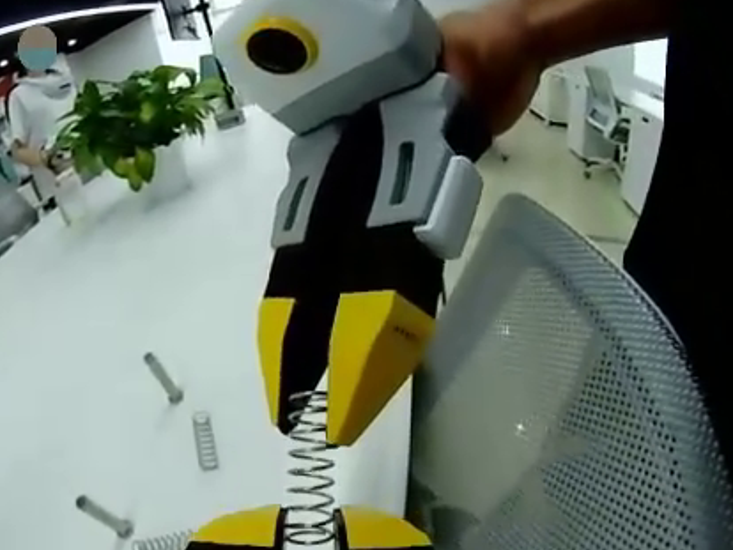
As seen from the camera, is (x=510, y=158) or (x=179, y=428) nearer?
(x=179, y=428)

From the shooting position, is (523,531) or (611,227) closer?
(523,531)

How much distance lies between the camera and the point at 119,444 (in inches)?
10.21

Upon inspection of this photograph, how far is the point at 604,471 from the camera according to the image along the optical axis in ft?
0.445

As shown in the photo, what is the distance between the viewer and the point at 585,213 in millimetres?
2213

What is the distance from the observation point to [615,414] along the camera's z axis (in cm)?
14.2

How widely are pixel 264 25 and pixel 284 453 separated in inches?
10.65

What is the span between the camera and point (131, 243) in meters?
0.593

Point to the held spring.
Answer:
(312, 471)

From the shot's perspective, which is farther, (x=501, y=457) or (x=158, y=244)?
(x=158, y=244)

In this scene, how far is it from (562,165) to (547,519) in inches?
135.06

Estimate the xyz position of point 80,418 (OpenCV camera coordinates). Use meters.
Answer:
(-0.294, 0.139, 0.283)

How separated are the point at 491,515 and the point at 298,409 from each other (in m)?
0.165

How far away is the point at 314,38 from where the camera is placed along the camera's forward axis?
11.2 cm

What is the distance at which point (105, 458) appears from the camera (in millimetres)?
246

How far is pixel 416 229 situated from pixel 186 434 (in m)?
0.274

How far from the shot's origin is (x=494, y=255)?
0.838ft

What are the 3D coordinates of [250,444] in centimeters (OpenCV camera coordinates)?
(-9.0, 13.3, 26.3)
